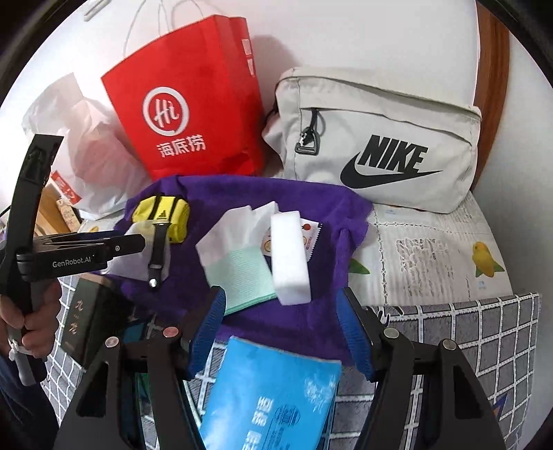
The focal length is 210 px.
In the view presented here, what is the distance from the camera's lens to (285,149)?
306mm

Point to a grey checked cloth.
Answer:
[467,339]

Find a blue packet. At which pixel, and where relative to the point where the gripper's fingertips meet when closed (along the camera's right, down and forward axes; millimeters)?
[270, 391], offset (-9, 69, -13)

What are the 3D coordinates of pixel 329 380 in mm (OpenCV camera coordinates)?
(33, 99, 118)

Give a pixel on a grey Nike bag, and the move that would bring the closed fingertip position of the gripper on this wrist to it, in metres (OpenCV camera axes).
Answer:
(380,138), offset (0.122, -0.155, 0.093)

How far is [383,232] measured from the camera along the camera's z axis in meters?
0.255

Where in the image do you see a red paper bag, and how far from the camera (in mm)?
(194, 114), 247 mm

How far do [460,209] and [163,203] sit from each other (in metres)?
0.491

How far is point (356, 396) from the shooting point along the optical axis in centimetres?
14.4

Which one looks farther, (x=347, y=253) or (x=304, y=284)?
(x=347, y=253)

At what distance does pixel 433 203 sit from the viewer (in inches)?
9.84

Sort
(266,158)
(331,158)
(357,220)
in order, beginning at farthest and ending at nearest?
1. (266,158)
2. (331,158)
3. (357,220)

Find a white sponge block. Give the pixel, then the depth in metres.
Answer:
(290,256), 0.181 metres

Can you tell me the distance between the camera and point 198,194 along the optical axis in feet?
1.084

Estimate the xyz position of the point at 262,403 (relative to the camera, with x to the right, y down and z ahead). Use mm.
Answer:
(-13, 114, 111)

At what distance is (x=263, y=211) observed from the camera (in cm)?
22.9

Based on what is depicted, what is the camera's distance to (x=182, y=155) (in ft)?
1.006

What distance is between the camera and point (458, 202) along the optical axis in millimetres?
243

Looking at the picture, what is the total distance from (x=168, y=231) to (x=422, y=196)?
358 mm

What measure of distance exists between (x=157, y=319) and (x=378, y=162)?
0.336m

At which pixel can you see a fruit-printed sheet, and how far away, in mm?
[432, 249], 228 mm

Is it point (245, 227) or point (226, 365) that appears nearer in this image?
point (226, 365)

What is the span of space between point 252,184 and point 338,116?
0.500ft
